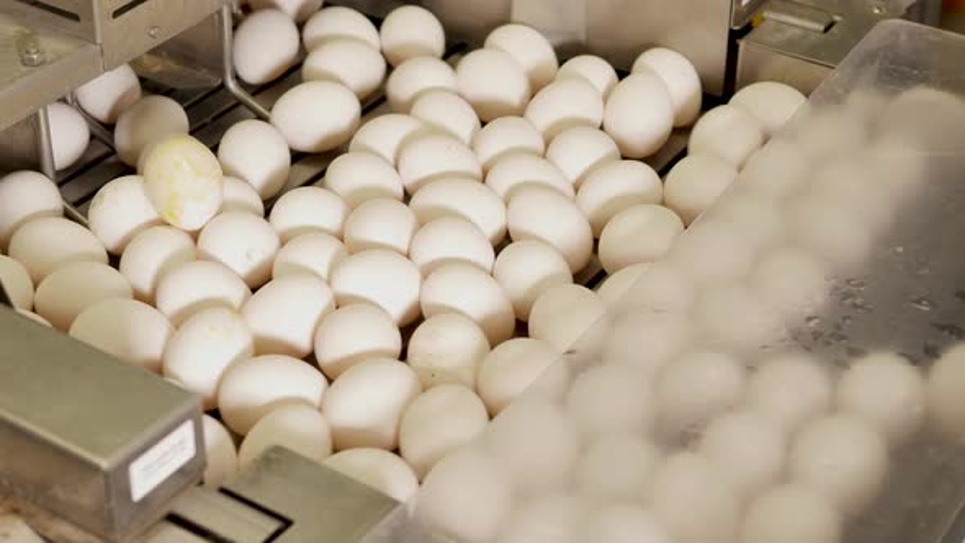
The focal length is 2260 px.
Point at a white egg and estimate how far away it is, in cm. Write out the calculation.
Location: (265, 388)
Endpoints: (218, 403), (321, 373)
Size in pixels = √((321 − 218)² + (403 − 373)²) = 107 px
Real size ≈ 5.9 cm
Depth = focal length × real size ÷ size in pixels = 2260 × 5.9 ÷ 107 = 124.6 cm
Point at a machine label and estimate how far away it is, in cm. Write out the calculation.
Location: (162, 460)
Endpoints: (131, 491), (193, 429)
Size in pixels = √((193 − 131)² + (491 − 429)²) = 88 px
Real size ≈ 3.8 cm
Depth = focal length × real size ÷ size in pixels = 2260 × 3.8 ÷ 88 = 97.6 cm
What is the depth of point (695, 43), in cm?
153.8
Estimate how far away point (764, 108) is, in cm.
147.3
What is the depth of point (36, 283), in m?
1.336
